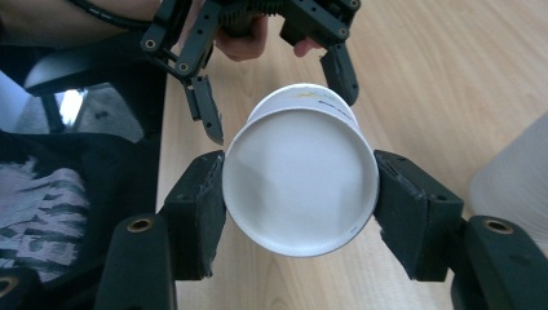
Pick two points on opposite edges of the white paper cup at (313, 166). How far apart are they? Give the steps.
True size ≈ 4.9 cm
Endpoints: (227, 208), (366, 141)
Size in pixels = √((366 - 227)² + (208 - 141)²) = 154 px
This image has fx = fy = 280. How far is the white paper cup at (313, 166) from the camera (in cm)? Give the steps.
Distance = focal length × true size / size in pixels = 280 × 4.9 / 154 = 8.9 cm
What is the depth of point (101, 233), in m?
0.276
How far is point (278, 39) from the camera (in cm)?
37.4
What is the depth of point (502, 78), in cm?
30.4
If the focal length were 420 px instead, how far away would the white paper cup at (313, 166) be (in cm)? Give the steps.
Distance = focal length × true size / size in pixels = 420 × 4.9 / 154 = 13.4 cm
